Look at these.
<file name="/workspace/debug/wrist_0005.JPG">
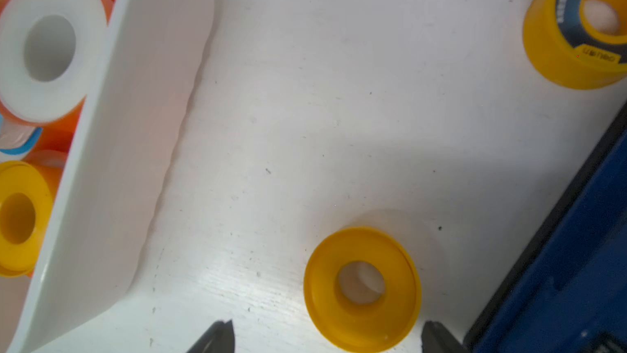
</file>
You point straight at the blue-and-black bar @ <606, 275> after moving 101 mm to the right and 16 mm up.
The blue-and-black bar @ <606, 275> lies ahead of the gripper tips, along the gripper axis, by 12 mm.
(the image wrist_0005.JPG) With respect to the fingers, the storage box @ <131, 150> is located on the left.
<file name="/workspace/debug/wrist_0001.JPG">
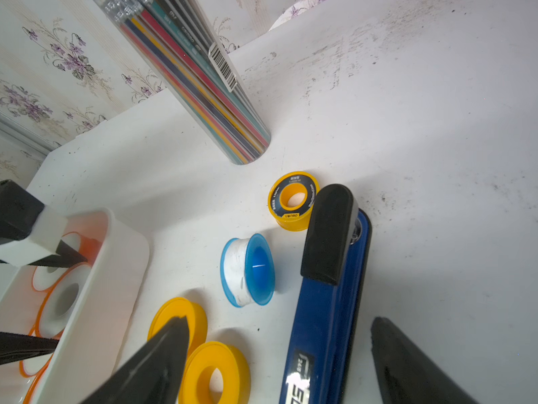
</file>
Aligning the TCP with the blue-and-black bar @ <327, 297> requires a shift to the right.
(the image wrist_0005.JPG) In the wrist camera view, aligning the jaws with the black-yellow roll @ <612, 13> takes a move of 136 mm to the right and 96 mm up.
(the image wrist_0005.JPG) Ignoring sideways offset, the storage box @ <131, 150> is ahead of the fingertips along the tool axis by 61 mm.
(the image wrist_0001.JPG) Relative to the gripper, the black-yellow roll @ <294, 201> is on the right.
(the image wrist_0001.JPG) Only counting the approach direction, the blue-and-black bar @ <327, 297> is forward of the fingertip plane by 37 mm.
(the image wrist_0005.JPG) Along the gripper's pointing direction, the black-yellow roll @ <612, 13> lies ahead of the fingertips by 88 mm.
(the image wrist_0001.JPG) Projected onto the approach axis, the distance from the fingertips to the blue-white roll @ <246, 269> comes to 67 mm.
